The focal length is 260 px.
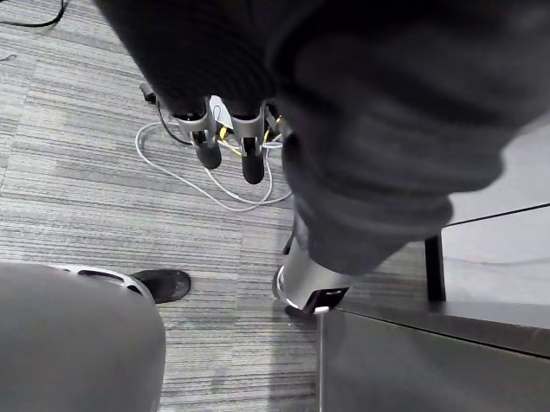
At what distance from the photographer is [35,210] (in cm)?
51.2

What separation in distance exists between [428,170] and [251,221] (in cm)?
57.8

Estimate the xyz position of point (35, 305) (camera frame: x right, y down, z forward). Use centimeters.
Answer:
(-11.6, 4.8, 12.8)

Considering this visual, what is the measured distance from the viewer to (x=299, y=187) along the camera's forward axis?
2.72 inches

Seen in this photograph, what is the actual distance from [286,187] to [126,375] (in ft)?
1.800

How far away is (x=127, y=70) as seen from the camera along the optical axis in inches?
24.43

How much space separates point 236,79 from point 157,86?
0.038 meters

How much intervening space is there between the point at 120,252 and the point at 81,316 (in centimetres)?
43.4

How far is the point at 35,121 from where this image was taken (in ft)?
1.794

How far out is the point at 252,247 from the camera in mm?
608

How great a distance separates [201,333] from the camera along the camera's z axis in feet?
1.774

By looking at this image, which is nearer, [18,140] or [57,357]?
[57,357]

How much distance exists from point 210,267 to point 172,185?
0.655 feet

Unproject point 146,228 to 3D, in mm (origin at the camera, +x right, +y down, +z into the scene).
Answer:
(-268, 47, 558)

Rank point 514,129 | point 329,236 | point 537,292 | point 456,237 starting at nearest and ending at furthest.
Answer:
point 514,129, point 329,236, point 537,292, point 456,237

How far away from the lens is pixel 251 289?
58.7 cm

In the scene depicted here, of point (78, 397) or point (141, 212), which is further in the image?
point (141, 212)

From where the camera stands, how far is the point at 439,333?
0.193 meters

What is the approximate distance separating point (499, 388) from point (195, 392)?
537mm

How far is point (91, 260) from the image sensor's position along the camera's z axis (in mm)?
514

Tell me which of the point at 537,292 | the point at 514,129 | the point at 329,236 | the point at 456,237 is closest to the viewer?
the point at 514,129

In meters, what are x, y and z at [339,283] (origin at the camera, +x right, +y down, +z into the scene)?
(0.036, 0.043, 0.143)
